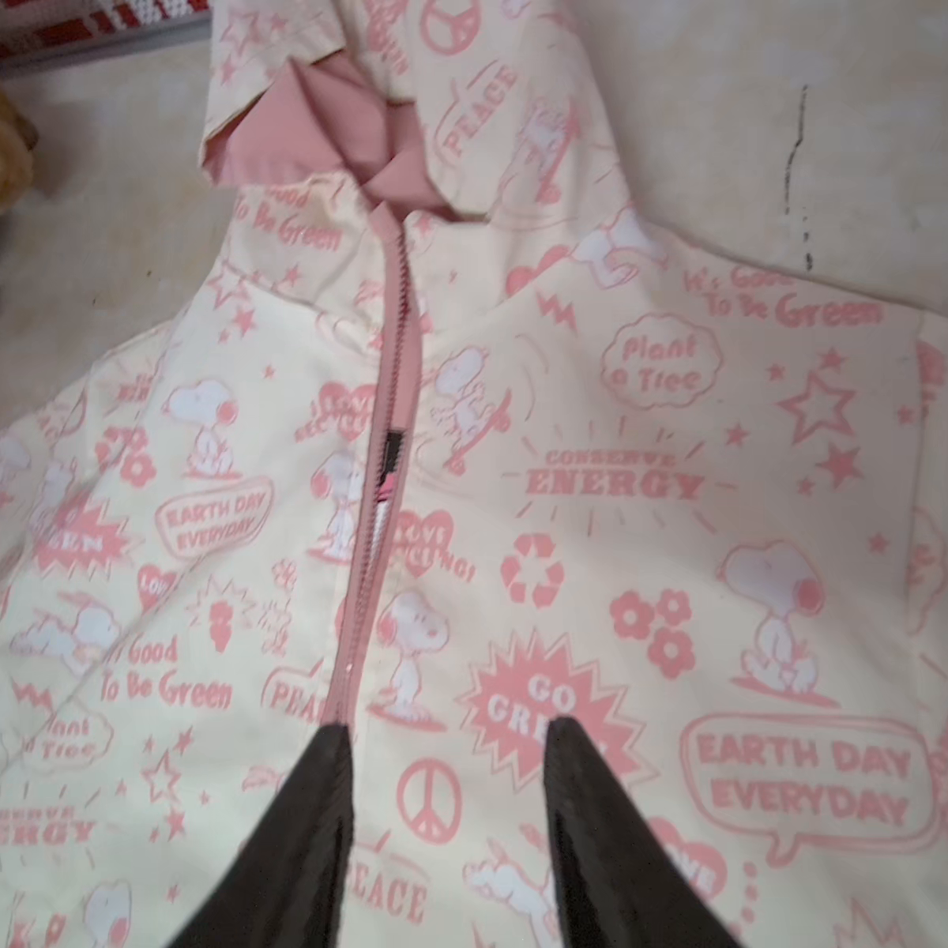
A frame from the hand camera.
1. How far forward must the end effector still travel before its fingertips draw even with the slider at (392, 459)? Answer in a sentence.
The slider at (392, 459) lies ahead of the gripper tips, along the gripper axis, by 18.2 centimetres.
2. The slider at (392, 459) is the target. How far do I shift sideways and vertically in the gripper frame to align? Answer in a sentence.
The in-plane displacement from the gripper axis to the slider at (392, 459) amounts to 2.7 centimetres left and 3.1 centimetres down.
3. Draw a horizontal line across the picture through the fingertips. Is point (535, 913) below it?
Yes.
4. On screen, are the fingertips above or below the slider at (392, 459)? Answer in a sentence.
In the picture, the fingertips are below the slider at (392, 459).
